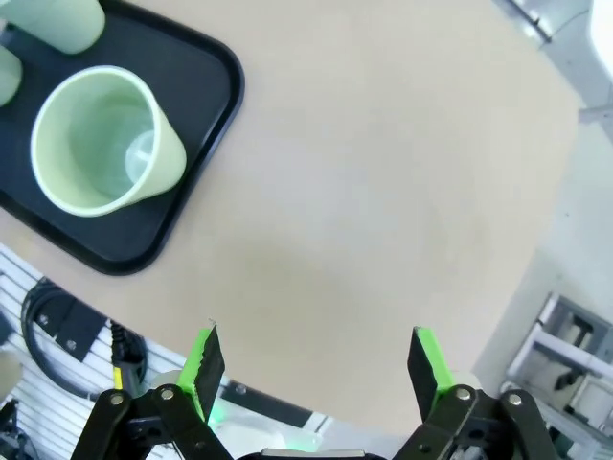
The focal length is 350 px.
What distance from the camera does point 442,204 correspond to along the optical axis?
1.263ft

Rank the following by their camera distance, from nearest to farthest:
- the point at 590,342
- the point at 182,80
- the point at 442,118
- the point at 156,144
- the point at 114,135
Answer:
1. the point at 156,144
2. the point at 114,135
3. the point at 182,80
4. the point at 442,118
5. the point at 590,342

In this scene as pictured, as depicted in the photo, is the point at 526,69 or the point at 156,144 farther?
the point at 526,69

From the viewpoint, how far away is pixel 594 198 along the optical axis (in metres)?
1.613

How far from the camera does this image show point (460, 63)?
14.34 inches

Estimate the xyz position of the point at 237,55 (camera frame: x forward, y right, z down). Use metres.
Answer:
(0.320, -0.073, -0.193)

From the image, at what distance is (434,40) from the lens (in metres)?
0.354

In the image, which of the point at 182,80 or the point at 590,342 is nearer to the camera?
the point at 182,80

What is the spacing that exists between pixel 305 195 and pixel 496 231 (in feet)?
0.840

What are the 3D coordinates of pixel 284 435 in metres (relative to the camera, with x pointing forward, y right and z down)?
(0.534, -0.039, 0.332)

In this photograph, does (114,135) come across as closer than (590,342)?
Yes

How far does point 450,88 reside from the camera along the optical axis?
366 mm

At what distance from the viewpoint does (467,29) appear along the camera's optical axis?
359 millimetres

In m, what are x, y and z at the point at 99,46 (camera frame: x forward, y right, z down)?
(0.286, -0.226, -0.212)

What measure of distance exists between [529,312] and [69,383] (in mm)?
1992

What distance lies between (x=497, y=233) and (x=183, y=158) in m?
0.383

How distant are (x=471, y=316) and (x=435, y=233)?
132 mm

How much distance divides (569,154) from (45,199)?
705mm

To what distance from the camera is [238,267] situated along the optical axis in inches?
13.85

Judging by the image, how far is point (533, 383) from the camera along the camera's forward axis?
165.0 cm

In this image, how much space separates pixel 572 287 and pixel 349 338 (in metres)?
2.021

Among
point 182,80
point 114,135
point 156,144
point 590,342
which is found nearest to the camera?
point 156,144

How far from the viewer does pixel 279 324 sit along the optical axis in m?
0.369
